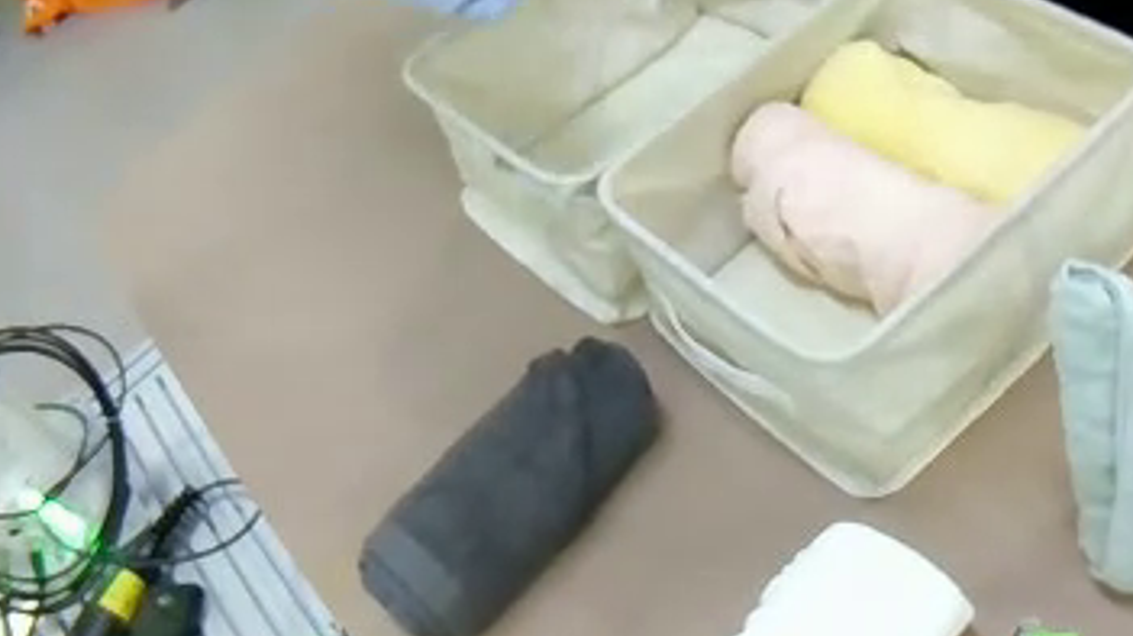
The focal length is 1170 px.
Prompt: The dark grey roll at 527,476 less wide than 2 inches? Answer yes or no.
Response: No.

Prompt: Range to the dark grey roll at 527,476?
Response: About 25.9 inches.

